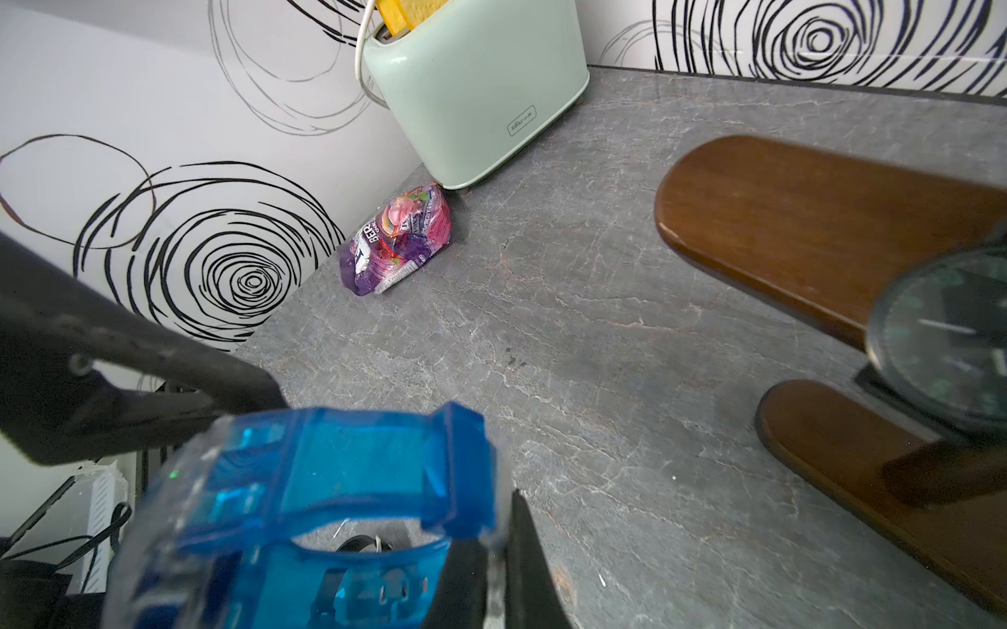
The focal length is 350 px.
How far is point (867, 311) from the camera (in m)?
0.096
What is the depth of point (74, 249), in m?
0.411
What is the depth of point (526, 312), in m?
0.326
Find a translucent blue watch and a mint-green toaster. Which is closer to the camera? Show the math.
Translucent blue watch: at (281, 473), depth ~ 6.0 cm
Mint-green toaster: at (480, 77), depth ~ 36.2 cm
Depths: 6.0 < 36.2
Closer: translucent blue watch
